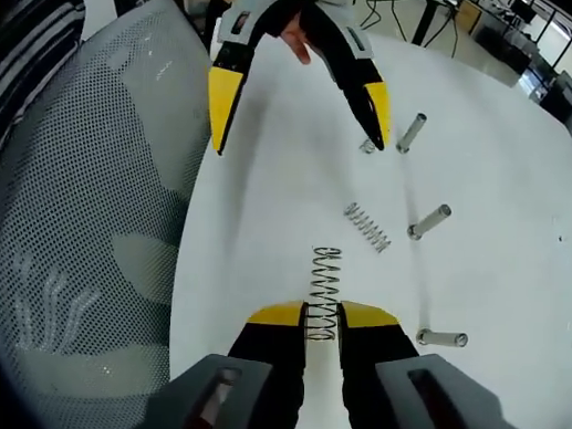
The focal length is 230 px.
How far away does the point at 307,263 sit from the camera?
0.202 m

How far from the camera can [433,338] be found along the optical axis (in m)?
0.150

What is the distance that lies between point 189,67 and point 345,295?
0.310 m

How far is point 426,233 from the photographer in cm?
21.6

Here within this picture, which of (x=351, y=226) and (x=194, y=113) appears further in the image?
(x=194, y=113)

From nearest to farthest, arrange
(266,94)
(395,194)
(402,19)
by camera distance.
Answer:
(395,194) < (266,94) < (402,19)

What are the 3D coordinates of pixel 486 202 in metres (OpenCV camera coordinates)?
(0.276, -0.015, 0.238)

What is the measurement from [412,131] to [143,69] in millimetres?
308

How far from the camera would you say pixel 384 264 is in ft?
0.661

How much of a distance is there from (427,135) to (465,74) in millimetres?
389

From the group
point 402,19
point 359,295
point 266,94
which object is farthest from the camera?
point 402,19

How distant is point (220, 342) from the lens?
169mm

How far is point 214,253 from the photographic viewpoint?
0.203 meters

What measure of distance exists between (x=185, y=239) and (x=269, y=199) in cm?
9.1

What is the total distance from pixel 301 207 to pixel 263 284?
0.269ft

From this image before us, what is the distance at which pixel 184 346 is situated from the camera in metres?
0.165

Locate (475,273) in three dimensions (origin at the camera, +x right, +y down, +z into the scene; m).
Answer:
(0.210, 0.069, 0.195)

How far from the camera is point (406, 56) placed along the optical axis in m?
0.400

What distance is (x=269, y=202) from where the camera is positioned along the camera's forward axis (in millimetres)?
227

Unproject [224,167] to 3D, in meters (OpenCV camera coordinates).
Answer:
(-0.068, -0.050, 0.245)

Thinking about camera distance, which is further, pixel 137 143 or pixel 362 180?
pixel 362 180

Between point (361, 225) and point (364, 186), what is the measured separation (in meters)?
0.047

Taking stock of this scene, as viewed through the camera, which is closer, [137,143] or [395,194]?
[137,143]
